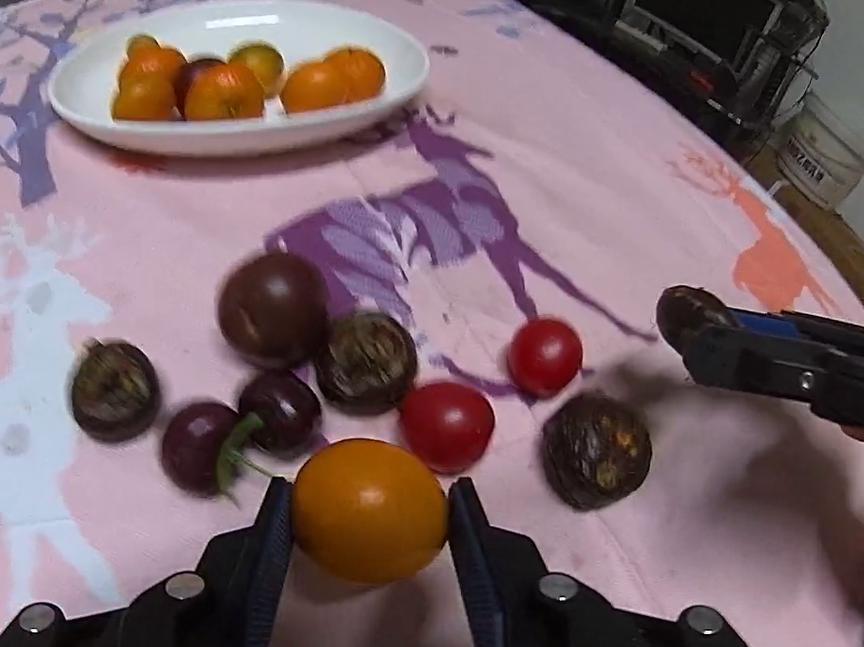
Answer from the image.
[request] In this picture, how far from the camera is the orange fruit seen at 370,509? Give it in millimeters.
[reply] Approximately 101 mm
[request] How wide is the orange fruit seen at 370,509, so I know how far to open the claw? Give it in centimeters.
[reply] Approximately 3.5 cm
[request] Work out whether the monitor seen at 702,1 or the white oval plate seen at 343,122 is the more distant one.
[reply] The monitor
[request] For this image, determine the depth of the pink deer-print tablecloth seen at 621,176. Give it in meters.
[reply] Approximately 0.300 m
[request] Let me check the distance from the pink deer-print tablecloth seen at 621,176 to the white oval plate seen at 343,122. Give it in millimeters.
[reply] Approximately 201 mm
